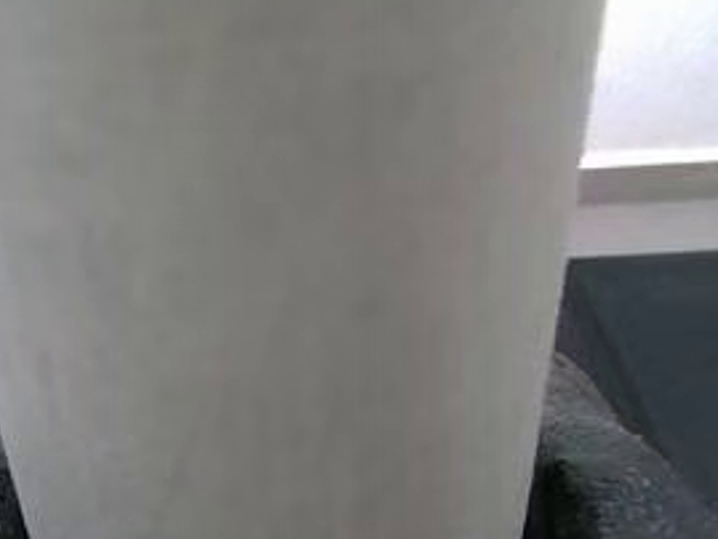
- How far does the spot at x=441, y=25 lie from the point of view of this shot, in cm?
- 5.0 cm
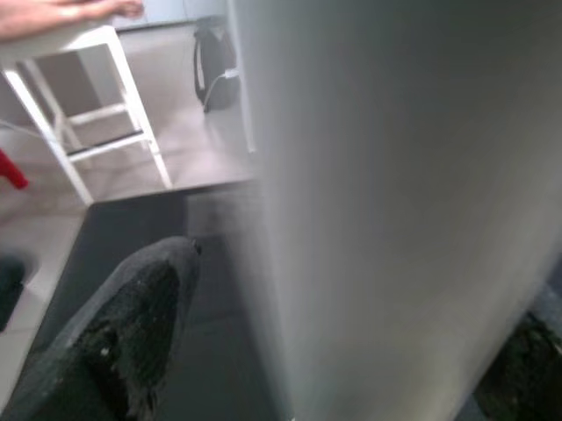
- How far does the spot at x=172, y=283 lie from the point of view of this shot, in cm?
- 7.4 cm
